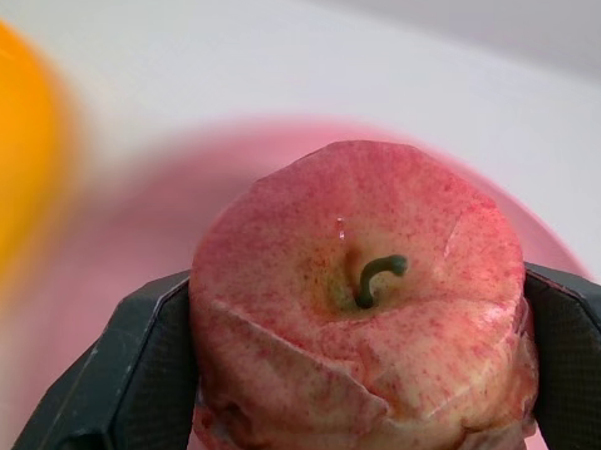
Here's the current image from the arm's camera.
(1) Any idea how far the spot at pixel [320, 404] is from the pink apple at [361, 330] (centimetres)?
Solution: 1.2 centimetres
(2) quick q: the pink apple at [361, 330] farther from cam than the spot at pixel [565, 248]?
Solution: Nope
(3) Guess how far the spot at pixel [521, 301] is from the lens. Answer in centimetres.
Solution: 8.0 centimetres
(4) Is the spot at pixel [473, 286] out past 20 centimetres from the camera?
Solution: Nope
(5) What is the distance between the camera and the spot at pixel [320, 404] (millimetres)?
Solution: 67 millimetres
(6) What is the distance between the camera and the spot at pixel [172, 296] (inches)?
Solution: 3.1 inches
